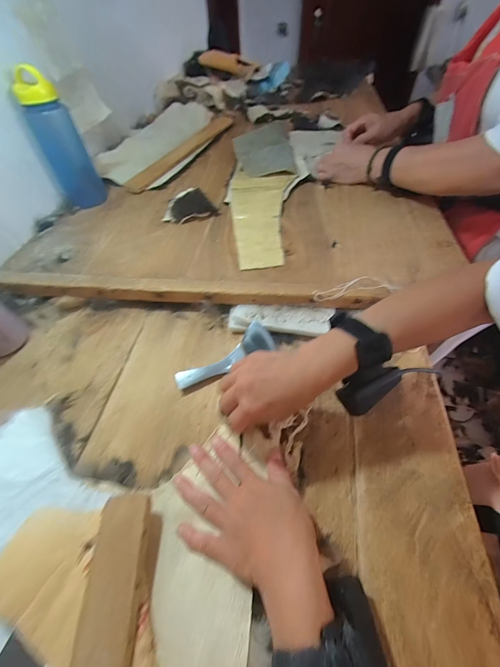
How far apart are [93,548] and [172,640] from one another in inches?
3.94

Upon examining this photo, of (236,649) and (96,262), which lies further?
(96,262)

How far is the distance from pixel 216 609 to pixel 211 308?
1.120 ft

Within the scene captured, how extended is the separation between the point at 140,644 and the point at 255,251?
0.469m

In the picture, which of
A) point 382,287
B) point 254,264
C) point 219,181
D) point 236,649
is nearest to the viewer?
point 236,649

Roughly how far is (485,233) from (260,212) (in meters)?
0.421

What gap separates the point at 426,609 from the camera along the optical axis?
232mm

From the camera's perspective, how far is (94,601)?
23.5cm

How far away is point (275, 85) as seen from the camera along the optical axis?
1.140m

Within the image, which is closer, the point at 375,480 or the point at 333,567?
the point at 333,567

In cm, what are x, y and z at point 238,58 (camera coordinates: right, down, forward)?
(-4.4, -104.1, 108.0)

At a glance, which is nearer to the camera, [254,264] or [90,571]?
[90,571]

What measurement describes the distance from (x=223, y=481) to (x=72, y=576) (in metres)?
0.150

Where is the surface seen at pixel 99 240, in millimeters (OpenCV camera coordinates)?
(-287, -178, 544)

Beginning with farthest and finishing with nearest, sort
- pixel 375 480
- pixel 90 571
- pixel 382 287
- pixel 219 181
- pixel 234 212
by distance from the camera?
pixel 219 181 → pixel 234 212 → pixel 382 287 → pixel 375 480 → pixel 90 571

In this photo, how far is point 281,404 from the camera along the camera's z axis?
266mm

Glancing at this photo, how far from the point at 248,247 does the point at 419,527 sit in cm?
43.2

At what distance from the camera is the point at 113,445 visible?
0.337m

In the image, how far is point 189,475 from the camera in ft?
0.996

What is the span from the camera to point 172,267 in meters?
0.467

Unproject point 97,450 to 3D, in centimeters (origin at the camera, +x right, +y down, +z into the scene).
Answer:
(-18.0, 13.8, 33.5)

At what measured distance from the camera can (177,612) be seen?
0.234 meters

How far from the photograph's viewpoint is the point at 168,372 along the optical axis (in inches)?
15.58
